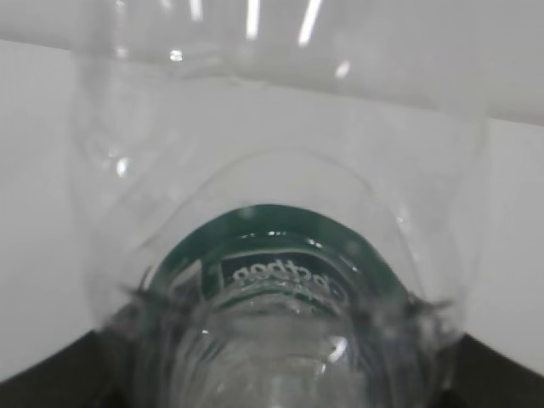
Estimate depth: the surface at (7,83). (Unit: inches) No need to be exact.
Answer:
I'd say 14 inches.
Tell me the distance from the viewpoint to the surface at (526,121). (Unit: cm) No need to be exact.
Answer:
The depth is 33 centimeters.
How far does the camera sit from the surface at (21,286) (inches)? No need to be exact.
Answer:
Somewhere near 7 inches.
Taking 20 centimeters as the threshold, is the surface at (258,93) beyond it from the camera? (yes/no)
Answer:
yes
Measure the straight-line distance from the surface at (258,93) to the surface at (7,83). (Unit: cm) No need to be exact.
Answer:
The distance is about 22 centimeters.
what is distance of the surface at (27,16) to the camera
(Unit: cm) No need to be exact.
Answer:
It's 43 centimeters away.
